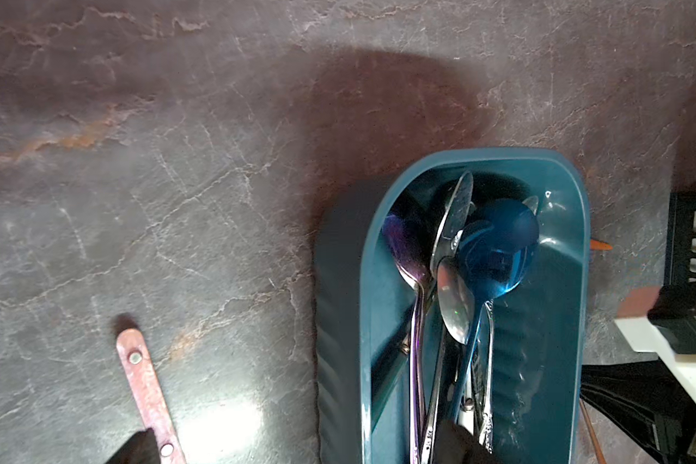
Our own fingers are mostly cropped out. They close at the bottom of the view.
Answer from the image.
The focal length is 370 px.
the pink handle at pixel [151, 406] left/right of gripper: left
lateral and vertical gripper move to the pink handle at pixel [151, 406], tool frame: 3 inches left, 2 inches down
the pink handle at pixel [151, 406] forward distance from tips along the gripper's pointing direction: 2 inches
